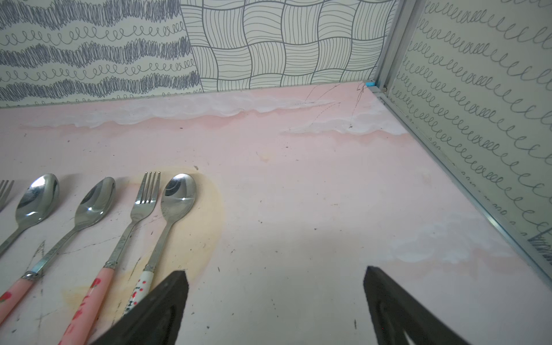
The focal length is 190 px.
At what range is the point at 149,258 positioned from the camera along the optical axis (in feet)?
0.583

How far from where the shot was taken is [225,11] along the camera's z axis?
1.071 ft

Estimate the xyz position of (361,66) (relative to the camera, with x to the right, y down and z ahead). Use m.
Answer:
(0.193, -0.208, 0.421)

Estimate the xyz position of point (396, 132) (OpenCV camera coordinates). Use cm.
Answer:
(18.5, -5.2, 29.1)

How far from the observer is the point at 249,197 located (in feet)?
0.718

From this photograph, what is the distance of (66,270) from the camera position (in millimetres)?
172

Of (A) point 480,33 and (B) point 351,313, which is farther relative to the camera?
(A) point 480,33

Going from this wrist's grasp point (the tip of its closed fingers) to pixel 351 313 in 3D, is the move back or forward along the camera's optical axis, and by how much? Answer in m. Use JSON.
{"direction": "forward", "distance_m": 0.053}

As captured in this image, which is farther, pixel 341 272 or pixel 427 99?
pixel 427 99

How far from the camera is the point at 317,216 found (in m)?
0.203

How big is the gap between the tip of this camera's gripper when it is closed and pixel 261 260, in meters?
0.085

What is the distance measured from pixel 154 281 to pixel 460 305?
0.816ft

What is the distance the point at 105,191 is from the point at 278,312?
0.689 ft

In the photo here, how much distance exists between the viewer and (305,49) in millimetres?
383

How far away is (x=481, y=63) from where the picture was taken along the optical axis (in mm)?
259

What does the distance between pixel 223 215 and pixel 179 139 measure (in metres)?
0.148

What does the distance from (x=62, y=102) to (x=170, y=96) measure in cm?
23.6

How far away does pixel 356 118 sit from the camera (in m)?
0.315

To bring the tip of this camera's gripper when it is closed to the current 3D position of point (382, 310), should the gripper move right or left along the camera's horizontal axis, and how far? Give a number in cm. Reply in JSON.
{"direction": "right", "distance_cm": 4.6}

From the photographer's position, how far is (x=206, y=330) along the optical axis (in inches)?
5.64

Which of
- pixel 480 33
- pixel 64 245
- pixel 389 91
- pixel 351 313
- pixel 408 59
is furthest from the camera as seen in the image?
pixel 389 91

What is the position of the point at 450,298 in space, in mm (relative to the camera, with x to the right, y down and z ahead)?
(141, 97, 154)

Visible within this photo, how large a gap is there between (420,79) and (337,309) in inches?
15.63

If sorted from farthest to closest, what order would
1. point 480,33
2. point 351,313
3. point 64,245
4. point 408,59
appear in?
point 408,59 → point 480,33 → point 64,245 → point 351,313

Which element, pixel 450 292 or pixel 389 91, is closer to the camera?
pixel 450 292

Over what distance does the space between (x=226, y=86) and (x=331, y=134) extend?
252mm

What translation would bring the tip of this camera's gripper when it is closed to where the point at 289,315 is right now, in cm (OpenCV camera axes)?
(1.2, 5.4, 5.3)
